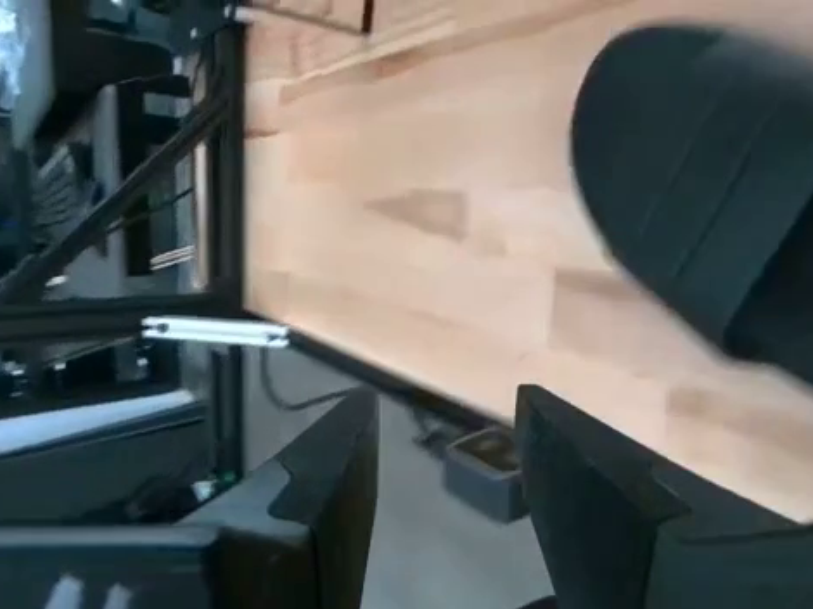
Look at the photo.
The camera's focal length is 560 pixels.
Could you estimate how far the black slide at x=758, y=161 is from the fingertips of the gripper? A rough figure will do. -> 0.13 metres
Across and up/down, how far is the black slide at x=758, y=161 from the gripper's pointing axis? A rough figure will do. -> 0.10 metres right, 0.04 metres up
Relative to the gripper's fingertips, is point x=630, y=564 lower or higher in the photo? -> lower
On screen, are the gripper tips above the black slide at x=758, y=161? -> no
